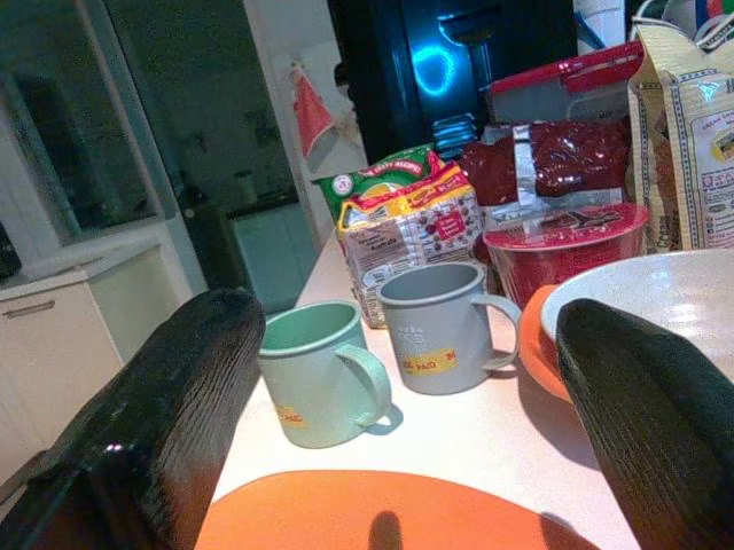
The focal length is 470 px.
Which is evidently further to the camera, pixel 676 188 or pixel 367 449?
pixel 676 188

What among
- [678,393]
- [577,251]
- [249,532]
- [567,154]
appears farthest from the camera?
[567,154]

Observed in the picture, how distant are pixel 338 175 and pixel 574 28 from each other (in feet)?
1.084

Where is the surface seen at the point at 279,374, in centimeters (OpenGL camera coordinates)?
(-6.0, -6.6, -30.4)

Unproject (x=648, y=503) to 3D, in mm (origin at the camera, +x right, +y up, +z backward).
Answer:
(43, -35, -71)

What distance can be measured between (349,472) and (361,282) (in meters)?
0.234

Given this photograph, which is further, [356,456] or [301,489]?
[356,456]

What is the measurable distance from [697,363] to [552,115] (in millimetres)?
489

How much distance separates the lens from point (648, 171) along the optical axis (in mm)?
403

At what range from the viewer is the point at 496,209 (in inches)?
18.46

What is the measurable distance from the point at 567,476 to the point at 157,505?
23.7 cm

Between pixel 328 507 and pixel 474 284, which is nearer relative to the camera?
pixel 328 507

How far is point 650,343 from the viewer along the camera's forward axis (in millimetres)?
73

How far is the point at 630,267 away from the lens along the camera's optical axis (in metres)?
0.313

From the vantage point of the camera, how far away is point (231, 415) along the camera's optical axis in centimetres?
8.5

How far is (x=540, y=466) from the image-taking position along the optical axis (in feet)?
0.833

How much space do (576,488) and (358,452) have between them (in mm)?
133

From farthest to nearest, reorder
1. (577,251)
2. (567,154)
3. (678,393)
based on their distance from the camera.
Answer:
(567,154), (577,251), (678,393)

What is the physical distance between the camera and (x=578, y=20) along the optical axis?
565mm

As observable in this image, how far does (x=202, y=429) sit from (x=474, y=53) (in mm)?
588

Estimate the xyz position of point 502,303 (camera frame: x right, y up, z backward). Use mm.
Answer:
(89, -20, -315)

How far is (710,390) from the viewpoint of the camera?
6.2 centimetres

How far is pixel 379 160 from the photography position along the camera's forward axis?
0.572 meters
